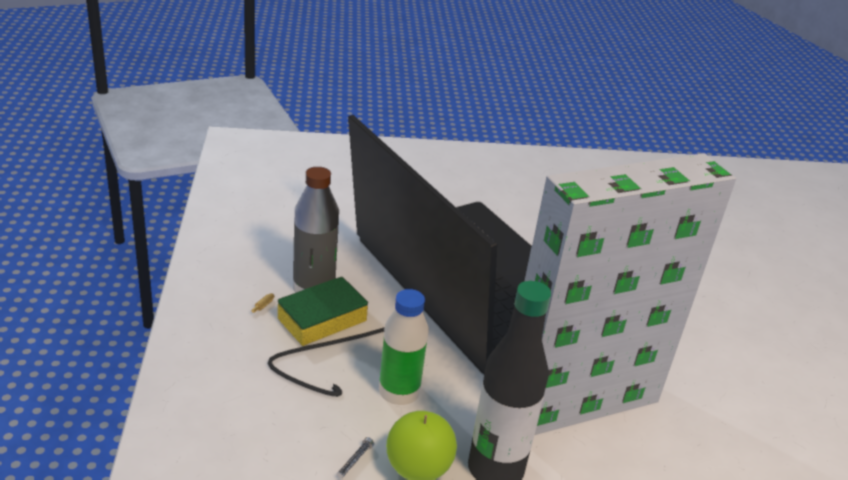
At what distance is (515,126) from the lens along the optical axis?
131.10 inches

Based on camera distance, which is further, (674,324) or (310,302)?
(310,302)

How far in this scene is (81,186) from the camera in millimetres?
2713

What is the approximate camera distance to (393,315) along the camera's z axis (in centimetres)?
93.5

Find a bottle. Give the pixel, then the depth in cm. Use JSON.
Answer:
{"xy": [404, 349], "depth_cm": 93.6}

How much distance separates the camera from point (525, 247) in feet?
4.057

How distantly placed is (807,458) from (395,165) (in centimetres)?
56.1

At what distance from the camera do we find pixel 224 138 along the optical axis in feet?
4.674

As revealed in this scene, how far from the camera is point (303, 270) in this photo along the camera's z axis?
1.093 metres

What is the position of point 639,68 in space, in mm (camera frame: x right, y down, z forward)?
(942, -749, 3905)

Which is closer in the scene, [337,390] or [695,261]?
[695,261]

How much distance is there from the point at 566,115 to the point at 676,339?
100.97 inches

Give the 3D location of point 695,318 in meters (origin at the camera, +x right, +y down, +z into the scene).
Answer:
(0.353, 0.102, 1.163)

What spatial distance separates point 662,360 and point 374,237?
40.4cm

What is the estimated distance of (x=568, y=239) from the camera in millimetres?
810

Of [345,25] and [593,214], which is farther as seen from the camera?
[345,25]

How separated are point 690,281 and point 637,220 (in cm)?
13.0

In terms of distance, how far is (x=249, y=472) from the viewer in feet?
2.907

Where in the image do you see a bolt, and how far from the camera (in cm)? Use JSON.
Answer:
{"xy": [356, 456], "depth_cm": 90.5}
